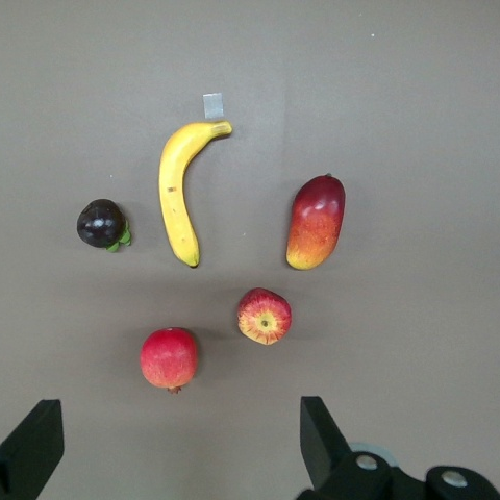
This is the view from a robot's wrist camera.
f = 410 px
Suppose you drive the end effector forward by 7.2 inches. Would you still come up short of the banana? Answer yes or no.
yes
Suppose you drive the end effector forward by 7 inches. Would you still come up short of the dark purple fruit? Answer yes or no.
yes
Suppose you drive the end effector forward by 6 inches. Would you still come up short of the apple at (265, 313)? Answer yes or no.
yes
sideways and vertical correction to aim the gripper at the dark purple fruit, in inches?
left: 4.9 inches / up: 2.8 inches
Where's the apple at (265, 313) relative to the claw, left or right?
right
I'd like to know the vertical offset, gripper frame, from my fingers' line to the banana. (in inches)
up: 6.9 inches
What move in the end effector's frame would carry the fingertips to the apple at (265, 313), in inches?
right: 3.1 inches / down: 1.6 inches / forward: 13.4 inches
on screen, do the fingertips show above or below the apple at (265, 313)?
below
